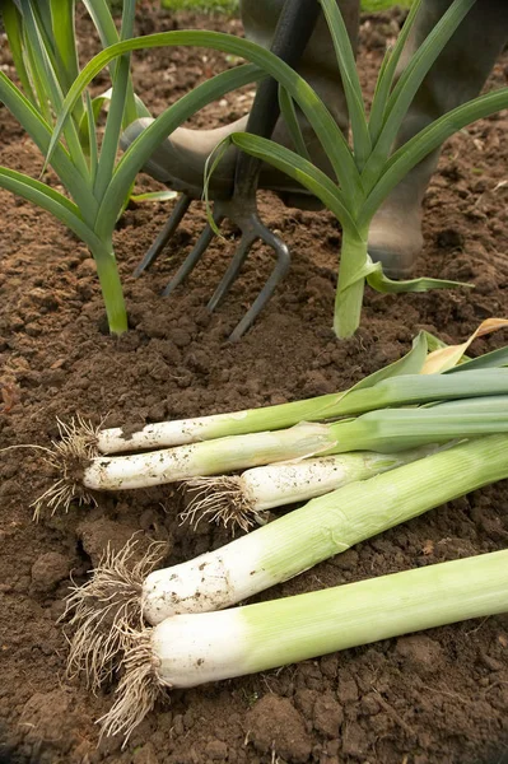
Test: the metal fork head seen at x=241, y=254 width greater than 8 cm? -> Yes.
What's the distance to the metal fork head seen at x=241, y=254 from the camera position? Use a full sentence. -> Seen from the camera, the metal fork head seen at x=241, y=254 lies at a depth of 141 cm.
Tell me how far into the scene the fork tine seen at x=270, y=282 sits, measured from the camera. Use a full sentence. -> The image puts the fork tine seen at x=270, y=282 at a depth of 139 cm.
how far away is the metal fork head seen at x=241, y=254 from the fork tine seen at x=270, y=282
Use a full sentence. -> The straight-line distance between the fork tine seen at x=270, y=282 and the metal fork head seen at x=241, y=254 is 6 cm.
